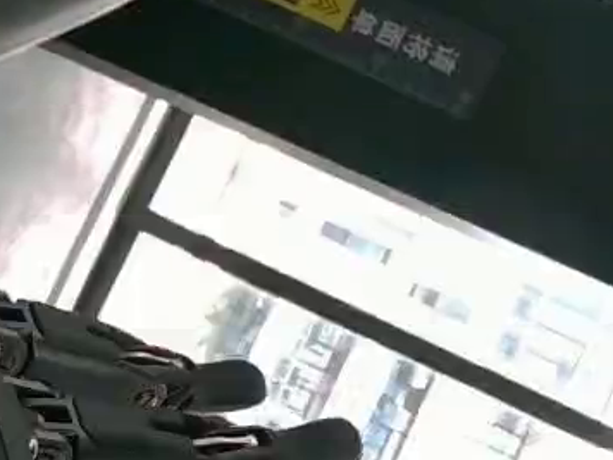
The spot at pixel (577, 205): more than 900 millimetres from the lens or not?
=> No
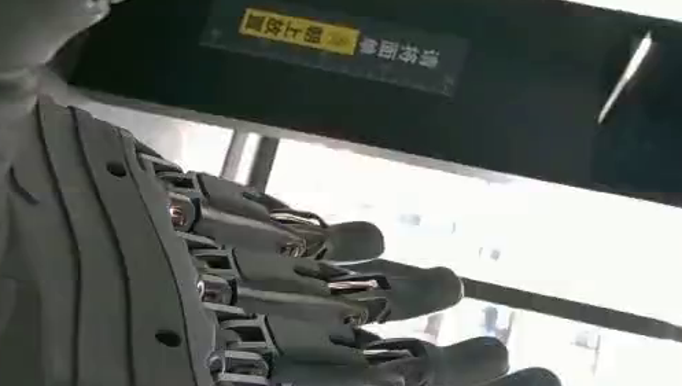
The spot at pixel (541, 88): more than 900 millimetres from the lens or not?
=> No
